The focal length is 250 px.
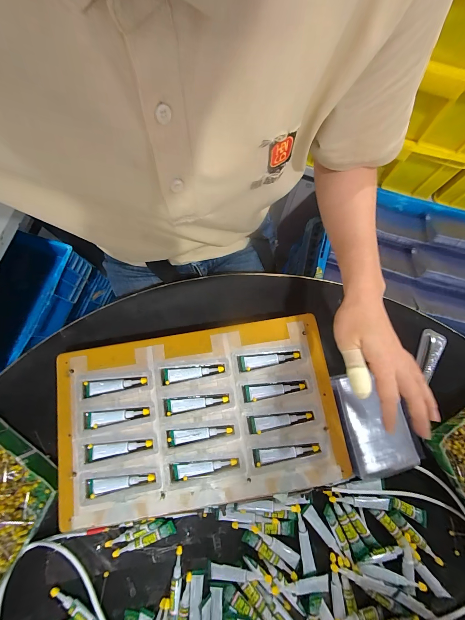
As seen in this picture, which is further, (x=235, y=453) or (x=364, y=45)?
(x=235, y=453)

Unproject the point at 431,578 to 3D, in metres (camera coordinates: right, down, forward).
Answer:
(0.266, 0.359, 0.338)

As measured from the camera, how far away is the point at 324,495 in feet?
1.19

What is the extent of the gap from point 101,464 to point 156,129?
39.1cm

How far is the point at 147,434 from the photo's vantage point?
34.9 cm

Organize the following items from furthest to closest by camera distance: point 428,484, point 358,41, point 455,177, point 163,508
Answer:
point 455,177, point 428,484, point 163,508, point 358,41

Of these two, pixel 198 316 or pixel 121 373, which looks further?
pixel 198 316

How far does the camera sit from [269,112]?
18.3 centimetres

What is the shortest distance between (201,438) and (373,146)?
1.339 ft

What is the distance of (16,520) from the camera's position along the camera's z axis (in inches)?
13.68

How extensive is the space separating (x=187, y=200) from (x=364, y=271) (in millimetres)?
203

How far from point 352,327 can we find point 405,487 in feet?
0.92

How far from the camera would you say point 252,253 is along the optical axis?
1.631 ft

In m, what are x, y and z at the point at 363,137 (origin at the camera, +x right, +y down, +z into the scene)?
(0.133, -0.176, 0.258)

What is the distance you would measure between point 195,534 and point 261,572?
9.9cm

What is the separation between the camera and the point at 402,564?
1.120 ft

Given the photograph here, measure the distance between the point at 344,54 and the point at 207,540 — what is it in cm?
54.2

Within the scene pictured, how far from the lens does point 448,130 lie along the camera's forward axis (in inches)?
20.75

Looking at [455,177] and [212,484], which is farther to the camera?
[455,177]

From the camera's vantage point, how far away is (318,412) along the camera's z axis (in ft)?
1.16

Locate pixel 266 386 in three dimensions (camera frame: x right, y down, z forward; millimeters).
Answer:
(49, 110, 362)

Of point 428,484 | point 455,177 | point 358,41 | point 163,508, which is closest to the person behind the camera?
point 358,41

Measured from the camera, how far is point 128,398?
1.175ft
